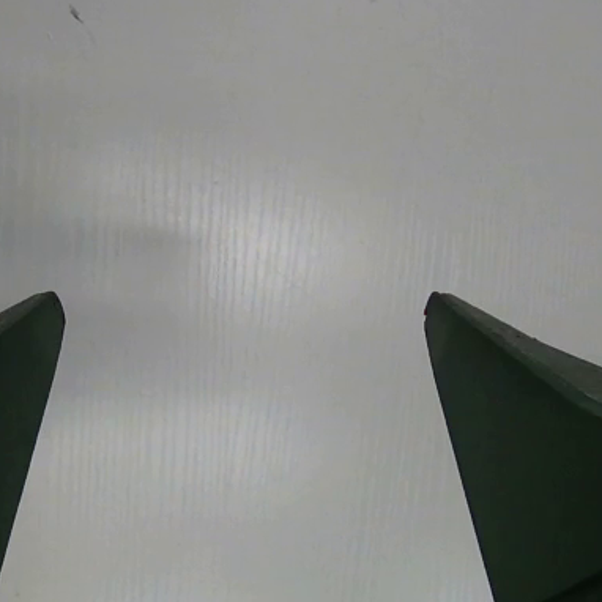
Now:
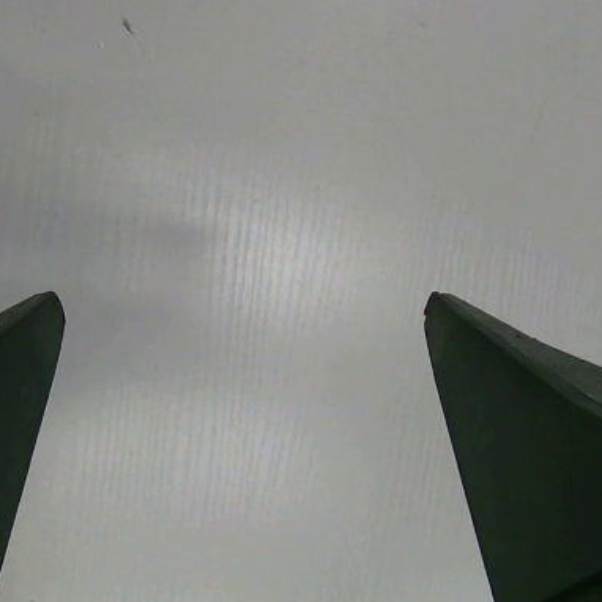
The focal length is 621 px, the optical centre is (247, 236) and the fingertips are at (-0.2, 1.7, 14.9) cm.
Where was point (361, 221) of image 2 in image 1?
[322, 199]
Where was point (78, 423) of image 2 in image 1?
[62, 419]
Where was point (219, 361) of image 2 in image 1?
[195, 351]
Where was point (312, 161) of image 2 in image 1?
[269, 140]
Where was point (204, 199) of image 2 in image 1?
[164, 184]
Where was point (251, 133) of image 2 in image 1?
[206, 115]
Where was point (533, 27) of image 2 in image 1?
[482, 0]
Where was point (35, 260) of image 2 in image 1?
out of view
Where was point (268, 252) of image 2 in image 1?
[232, 234]
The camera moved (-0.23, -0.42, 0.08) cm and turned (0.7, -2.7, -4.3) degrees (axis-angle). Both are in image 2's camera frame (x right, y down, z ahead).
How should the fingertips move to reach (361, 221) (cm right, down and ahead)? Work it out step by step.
In image 1: (322, 199)
Lens distortion: small
Without the rotation = (322, 199) rotated by (-0.7, 2.7, 4.3) degrees = (354, 213)
Disparity in y = 213 - 221 = -8 px, too small to triangulate
Depth by eye ≈ 27.6 cm
Right of the camera = (x - centre x) · depth / focal length = (361 - 247) · 27.6 / 621 = 5.1 cm
Down from the camera = (y - centre y) · depth / focal length = (221 - 236) · 27.6 / 621 = -0.7 cm
Offset = (right, down, depth) - fingertips = (5.1, -0.7, 27.6) - (-0.2, 1.7, 14.9) = (5.3, -2.4, 12.7) cm
If I closed now, would that point be between the fingertips? no
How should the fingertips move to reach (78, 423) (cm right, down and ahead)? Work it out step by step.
In image 1: (62, 419)
Lens distortion: small
Without the rotation = (62, 419) rotated by (-0.7, 2.7, 4.3) degrees = (80, 412)
Disparity in y = 412 - 423 = -11 px
Pixels from centre = 412 - 236 = 176 px
Depth = (focal length · move down - pixels from centre · move ahead) / disparity = (621 · (-0.42) - 176 · 0.08) / (-11) = (-260.82 - 14.08) / (-11) = -274.9 / (-11) = 25.0 cm
Right of the camera = (x - centre x) · depth / focal length = (78 - 247) · 25.0 / 621 = -6.8 cm
Down from the camera = (y - centre y) · depth / focal length = (423 - 236) · 25.0 / 621 = 7.5 cm
Offset = (right, down, depth) - fingertips = (-6.8, 7.5, 25.0) - (-0.2, 1.7, 14.9) = (-6.6, 5.8, 10.1) cm
If I closed now, would that point be between the fingertips? no
